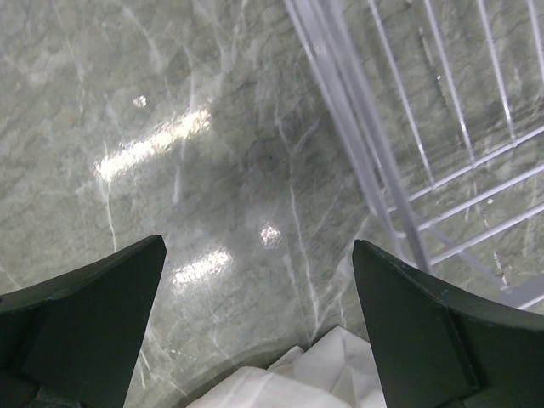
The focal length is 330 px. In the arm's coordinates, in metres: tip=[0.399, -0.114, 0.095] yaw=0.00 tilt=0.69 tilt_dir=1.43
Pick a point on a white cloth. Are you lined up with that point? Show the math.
White cloth: pixel (331, 376)
Where the gripper would land, going straight down: (250, 208)
Gap right in the picture ~ 0.058 m
Gap up in the picture ~ -0.120 m
Picture right, in the arm's axes = (cos(yaw), sin(yaw)) = (cos(0.00), sin(0.00)) = (1.000, 0.000)
Picture up, in the arm's axes = (-sin(yaw), cos(yaw)) = (0.000, 1.000)
Move = gap right * picture right + gap up * picture up = 0.058 * (1.000, 0.000) + (-0.120) * (0.000, 1.000) = (0.058, -0.120) m
New position = tip + move = (0.399, -0.114) + (0.058, -0.120) = (0.457, -0.234) m
Length of the move = sqrt(0.058**2 + (-0.120)**2) = 0.133 m
Lined up (within 0.02 m)? 0.133 >= 0.02, so no
